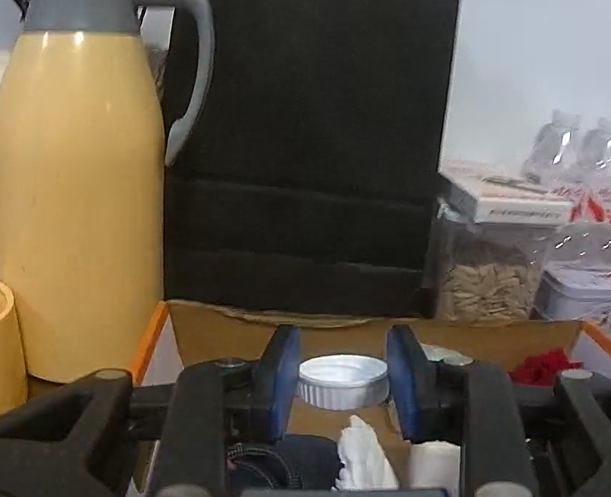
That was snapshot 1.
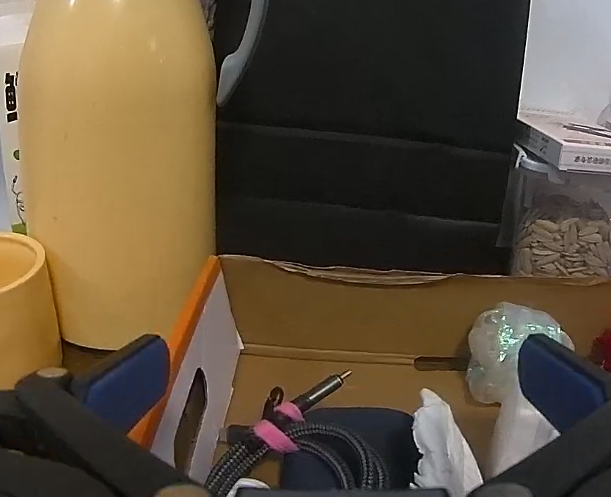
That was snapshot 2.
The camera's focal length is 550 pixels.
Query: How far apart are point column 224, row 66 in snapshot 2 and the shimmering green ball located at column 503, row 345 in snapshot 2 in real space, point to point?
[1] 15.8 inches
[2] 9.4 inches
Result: [2]
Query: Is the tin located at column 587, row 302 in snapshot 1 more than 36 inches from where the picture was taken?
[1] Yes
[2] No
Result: [2]
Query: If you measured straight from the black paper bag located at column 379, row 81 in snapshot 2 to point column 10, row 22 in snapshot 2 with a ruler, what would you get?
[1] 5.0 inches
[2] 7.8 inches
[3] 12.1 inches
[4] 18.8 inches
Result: [3]
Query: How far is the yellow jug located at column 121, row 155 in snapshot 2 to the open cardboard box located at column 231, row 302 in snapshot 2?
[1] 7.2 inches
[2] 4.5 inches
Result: [2]
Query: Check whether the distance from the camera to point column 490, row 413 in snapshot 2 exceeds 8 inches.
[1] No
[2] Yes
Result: [2]
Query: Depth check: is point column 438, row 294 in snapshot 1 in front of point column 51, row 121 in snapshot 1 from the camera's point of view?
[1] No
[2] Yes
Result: [1]
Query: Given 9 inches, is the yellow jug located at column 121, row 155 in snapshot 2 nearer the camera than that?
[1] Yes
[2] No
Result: [2]
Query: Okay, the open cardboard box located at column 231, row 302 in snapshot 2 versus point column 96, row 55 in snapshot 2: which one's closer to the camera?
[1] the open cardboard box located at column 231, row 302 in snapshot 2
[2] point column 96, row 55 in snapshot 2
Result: [2]
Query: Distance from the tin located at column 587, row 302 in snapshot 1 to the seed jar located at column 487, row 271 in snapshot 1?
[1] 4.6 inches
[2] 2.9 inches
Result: [1]
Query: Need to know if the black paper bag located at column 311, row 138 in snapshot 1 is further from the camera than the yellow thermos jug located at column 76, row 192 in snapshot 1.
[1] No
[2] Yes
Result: [2]
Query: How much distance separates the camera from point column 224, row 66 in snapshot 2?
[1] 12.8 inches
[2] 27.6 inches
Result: [1]
